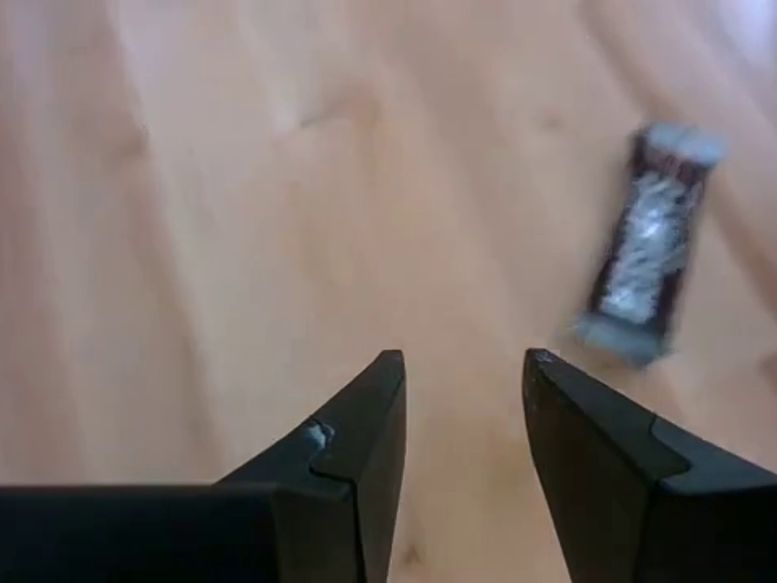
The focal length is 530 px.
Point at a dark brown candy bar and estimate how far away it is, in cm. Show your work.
Position in the image: (627, 318)
Endpoints: (613, 231), (689, 254)
Size in pixels = √((689 − 613)² + (254 − 231)²) = 79 px
Actual size ≈ 2.4 cm
Depth = focal length × actual size / size in pixels = 530 × 2.4 / 79 = 16.1 cm
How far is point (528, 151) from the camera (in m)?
0.18
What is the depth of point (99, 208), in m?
0.19
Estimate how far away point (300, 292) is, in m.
0.17
